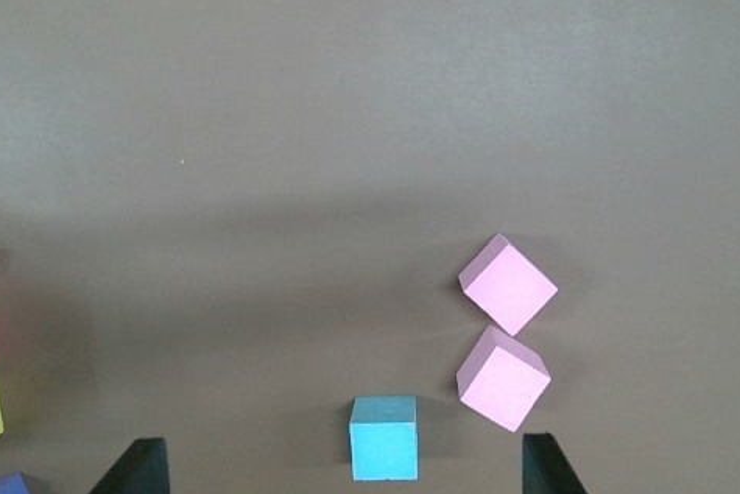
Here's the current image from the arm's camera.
Q: A mislabeled point sits on the purple block at x=502, y=282 although it was supposed to mark the blue block at x=385, y=419. Is the mistake an offset to the left or right?
a: right
b: left
A: a
Q: If the blue block at x=385, y=419 tows the purple block at x=502, y=282 behind it, which way is the pair heading in the image, left or right?
a: right
b: left
A: b
Q: In a y-up frame laid over the photo, is the y component of the offset vector from the pink block at x=502, y=377 toward the purple block at x=502, y=282 positive or negative?
a: positive
b: negative
A: a
